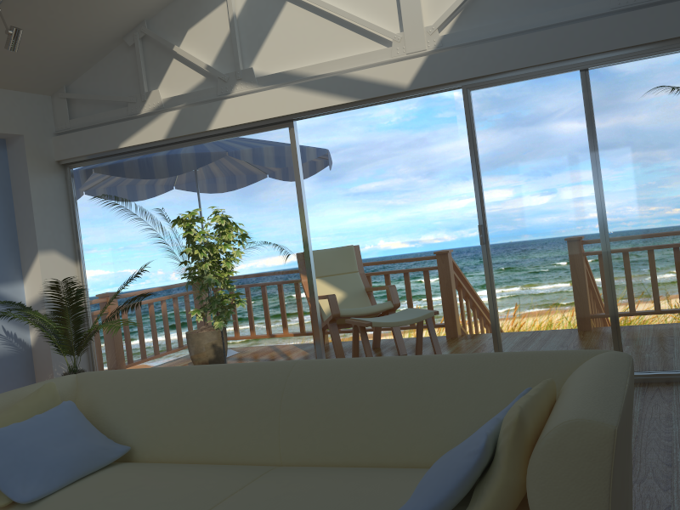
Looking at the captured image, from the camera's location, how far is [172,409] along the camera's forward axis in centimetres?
298

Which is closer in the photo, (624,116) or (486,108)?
(624,116)

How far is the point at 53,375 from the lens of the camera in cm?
604

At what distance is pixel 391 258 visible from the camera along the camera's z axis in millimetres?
11778

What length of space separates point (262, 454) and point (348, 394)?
40 cm

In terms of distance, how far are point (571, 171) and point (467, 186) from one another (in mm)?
6890

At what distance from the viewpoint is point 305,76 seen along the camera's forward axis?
17.4 ft

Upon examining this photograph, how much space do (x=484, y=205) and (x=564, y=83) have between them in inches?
35.4

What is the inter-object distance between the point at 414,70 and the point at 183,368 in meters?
2.72

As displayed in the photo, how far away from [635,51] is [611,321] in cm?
163

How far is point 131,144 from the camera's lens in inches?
233

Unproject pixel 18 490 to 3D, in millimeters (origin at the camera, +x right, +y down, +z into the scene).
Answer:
(-1075, 785, 2539)

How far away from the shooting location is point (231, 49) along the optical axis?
18.4ft

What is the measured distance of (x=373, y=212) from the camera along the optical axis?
11774 millimetres

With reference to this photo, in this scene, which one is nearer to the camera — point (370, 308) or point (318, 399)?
point (318, 399)

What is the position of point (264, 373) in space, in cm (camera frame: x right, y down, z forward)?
(-29, 46, 291)

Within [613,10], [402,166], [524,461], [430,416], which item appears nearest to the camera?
[524,461]

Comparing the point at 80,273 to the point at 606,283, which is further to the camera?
the point at 80,273

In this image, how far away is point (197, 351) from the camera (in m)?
5.97

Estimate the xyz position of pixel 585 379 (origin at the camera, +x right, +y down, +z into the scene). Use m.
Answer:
(0.67, 0.34, 2.09)

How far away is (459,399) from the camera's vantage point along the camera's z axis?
8.22 feet

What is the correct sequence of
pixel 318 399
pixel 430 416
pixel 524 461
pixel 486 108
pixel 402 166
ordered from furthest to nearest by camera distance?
pixel 402 166 > pixel 486 108 > pixel 318 399 > pixel 430 416 > pixel 524 461

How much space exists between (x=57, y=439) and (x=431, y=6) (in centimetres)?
358
